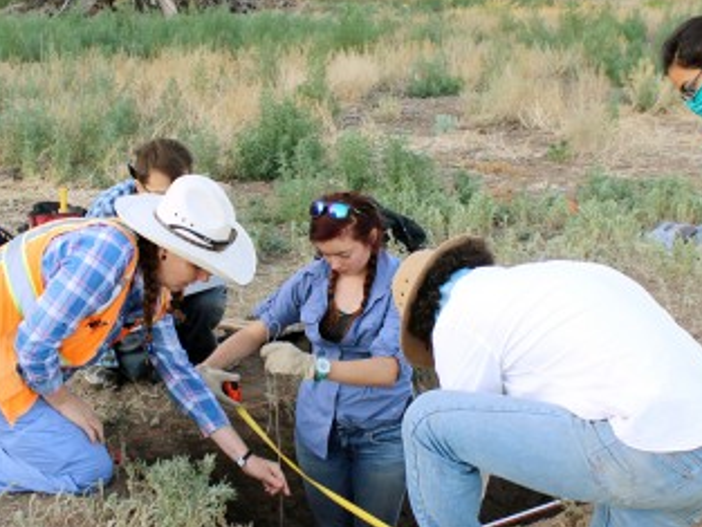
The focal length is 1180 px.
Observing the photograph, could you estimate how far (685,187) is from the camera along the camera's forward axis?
7664 millimetres

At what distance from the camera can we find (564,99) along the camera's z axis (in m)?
10.5

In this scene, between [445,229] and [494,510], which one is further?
[445,229]

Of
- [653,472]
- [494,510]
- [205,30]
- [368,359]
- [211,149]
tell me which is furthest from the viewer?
[205,30]

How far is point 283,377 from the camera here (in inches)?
218

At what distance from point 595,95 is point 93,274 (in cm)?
778

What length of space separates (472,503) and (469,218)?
3.81m

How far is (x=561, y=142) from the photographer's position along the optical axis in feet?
30.4

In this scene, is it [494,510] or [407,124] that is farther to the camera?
[407,124]

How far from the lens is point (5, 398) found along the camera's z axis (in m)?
3.91

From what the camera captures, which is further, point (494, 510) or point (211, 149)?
point (211, 149)

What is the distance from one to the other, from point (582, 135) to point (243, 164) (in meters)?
2.73

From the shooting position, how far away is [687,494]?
3023mm

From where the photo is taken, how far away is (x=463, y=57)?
40.4ft

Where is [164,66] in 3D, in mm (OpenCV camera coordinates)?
(-1793, -1902, 11384)

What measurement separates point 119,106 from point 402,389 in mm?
4979

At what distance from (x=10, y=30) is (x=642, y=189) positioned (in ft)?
27.9

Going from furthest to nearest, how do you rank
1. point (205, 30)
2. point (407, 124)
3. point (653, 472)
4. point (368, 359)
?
point (205, 30) > point (407, 124) > point (368, 359) > point (653, 472)

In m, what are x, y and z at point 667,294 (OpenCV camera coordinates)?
(1.62, 0.16, 5.99)

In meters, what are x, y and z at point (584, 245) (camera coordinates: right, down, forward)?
(1.31, -0.10, 6.60)

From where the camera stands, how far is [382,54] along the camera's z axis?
12.4 metres

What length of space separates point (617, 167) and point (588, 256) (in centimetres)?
237

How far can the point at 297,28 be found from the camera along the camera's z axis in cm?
1483
